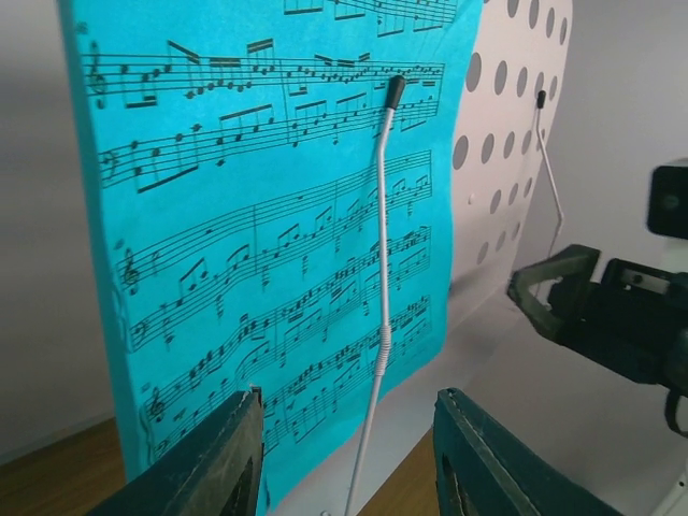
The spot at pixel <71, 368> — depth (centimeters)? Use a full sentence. The spot at pixel <71, 368> sits 67.8 cm from the camera.
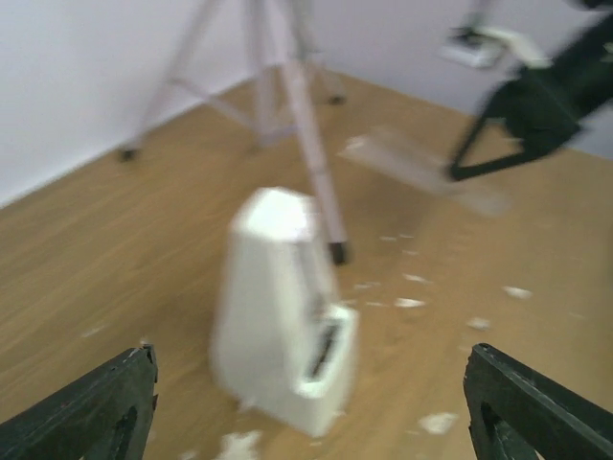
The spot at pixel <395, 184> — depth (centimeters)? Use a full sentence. The spot at pixel <395, 184> sits 52.4 cm from the camera.
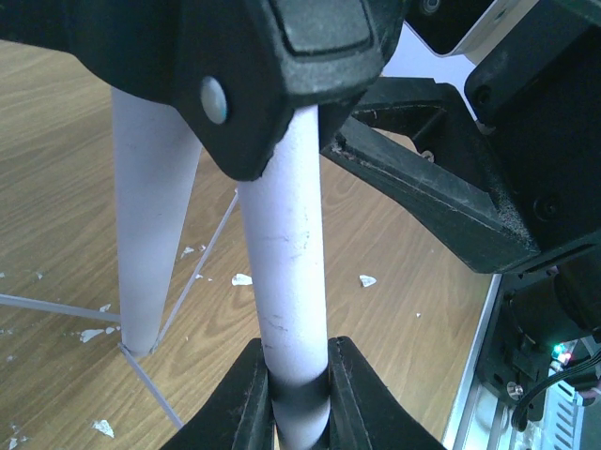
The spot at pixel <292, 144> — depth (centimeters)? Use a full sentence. The spot at pixel <292, 144> sits 5.5 cm from the camera.
